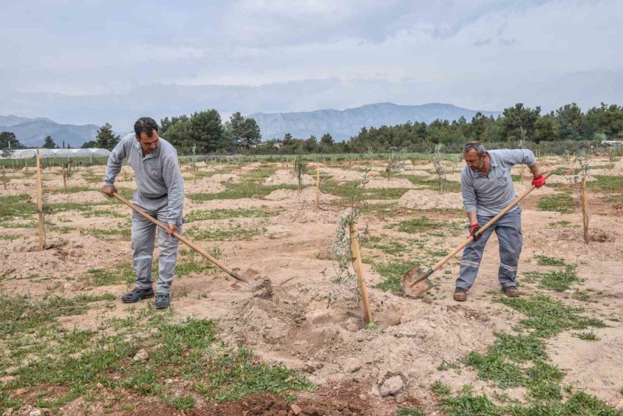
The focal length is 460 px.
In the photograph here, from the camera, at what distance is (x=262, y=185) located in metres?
21.3

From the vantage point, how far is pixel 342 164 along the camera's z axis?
38.2 meters

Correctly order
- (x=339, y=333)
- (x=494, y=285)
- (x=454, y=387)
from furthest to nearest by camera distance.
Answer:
(x=494, y=285) → (x=339, y=333) → (x=454, y=387)

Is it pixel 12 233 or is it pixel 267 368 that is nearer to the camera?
pixel 267 368

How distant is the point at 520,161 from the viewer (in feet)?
17.2

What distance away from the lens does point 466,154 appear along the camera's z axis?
4945 mm

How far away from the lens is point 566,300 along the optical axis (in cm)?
503

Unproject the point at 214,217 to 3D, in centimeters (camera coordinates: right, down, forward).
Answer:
(-242, 25, 1148)

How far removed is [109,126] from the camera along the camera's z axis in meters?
63.4

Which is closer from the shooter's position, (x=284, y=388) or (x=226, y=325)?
(x=284, y=388)

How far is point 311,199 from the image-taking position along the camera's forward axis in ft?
49.5

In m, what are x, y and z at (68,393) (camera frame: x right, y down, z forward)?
(-1.68, 1.28, 3.16)

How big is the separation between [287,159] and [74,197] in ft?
80.3

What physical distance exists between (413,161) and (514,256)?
27214 mm

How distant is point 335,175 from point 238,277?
2024cm

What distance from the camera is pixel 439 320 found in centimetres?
398

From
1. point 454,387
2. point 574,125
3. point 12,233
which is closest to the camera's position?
point 454,387

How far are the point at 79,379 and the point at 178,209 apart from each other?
200 centimetres

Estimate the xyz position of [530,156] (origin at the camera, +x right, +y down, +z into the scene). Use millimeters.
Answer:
(2457, -581, 5129)

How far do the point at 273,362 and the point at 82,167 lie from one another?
4010cm

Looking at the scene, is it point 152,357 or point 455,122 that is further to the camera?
point 455,122

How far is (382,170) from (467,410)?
93.1 ft

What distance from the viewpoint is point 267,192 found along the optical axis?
18.2 m
